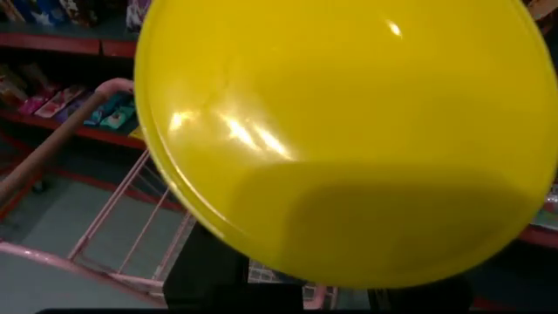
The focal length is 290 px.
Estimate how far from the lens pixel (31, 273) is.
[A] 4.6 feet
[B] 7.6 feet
[A] 4.6 feet
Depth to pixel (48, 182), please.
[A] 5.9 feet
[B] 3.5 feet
[A] 5.9 feet
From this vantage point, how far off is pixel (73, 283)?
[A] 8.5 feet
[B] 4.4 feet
[B] 4.4 feet
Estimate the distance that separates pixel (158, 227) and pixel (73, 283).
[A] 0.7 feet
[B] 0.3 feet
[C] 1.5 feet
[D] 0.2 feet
[C] 1.5 feet
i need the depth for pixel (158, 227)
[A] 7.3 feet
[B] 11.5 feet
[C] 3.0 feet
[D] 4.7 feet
[D] 4.7 feet
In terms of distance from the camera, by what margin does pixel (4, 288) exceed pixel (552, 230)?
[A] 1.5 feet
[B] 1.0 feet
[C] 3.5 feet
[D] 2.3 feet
[D] 2.3 feet
